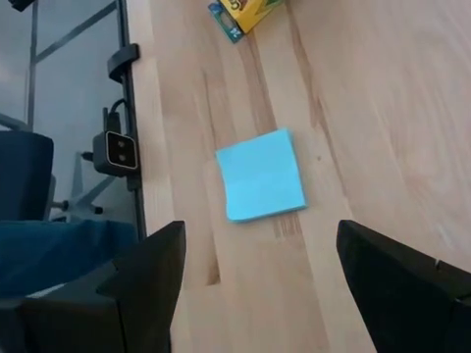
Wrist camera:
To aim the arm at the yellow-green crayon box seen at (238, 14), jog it 0.00 m left and 0.10 m up.
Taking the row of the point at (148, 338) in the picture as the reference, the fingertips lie above it.
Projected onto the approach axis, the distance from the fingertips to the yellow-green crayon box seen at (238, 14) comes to 0.28 m.
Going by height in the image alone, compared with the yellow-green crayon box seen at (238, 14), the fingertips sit lower.
